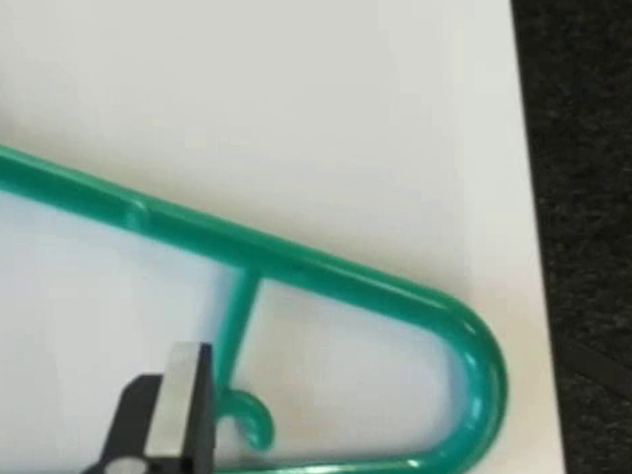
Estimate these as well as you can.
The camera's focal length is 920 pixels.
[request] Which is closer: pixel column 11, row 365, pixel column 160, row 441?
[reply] Pixel column 160, row 441
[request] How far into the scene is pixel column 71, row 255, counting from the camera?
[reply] Approx. 202 mm
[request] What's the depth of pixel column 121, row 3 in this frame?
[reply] Approx. 196 mm
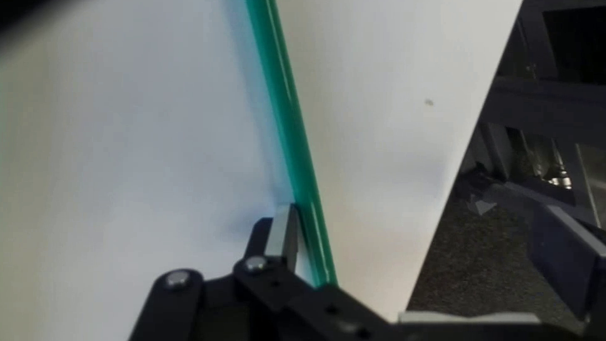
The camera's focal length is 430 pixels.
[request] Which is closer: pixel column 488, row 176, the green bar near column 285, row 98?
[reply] The green bar near column 285, row 98
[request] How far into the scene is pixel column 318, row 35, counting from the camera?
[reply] Approx. 143 mm
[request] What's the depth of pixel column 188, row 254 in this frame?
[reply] Approx. 152 mm
